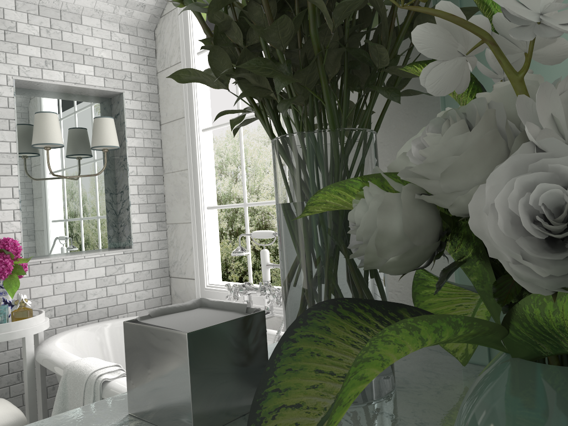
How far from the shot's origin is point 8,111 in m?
2.91

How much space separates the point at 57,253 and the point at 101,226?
34 cm

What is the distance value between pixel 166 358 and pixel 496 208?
0.37m

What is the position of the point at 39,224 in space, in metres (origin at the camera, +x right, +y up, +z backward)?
(-1.57, -0.21, -3.15)

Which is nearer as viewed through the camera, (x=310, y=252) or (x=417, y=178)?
(x=417, y=178)

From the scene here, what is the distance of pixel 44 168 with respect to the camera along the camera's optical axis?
10.5 ft

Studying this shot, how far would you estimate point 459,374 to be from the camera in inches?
24.2

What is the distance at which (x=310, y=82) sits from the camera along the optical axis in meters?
0.53

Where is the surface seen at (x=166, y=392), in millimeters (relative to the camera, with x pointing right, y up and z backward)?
(-122, -209, -511)

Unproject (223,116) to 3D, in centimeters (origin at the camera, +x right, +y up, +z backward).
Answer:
(-139, 174, -1134)

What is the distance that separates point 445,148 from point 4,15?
3.31 m

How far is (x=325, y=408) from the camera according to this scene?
32cm

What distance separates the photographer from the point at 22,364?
286cm

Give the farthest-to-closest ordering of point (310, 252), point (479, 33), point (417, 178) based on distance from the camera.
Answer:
point (310, 252) → point (417, 178) → point (479, 33)

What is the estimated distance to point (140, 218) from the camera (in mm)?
3445

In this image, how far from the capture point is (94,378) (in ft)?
6.12

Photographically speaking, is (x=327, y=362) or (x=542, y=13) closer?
(x=542, y=13)

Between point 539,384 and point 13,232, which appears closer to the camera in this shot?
point 539,384

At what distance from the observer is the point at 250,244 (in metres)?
10.8

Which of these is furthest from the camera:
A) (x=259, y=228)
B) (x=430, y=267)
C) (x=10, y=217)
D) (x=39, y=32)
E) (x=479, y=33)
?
(x=259, y=228)

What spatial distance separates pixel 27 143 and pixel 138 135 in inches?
27.7

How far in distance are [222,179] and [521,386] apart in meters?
11.2

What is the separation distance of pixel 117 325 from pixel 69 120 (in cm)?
142
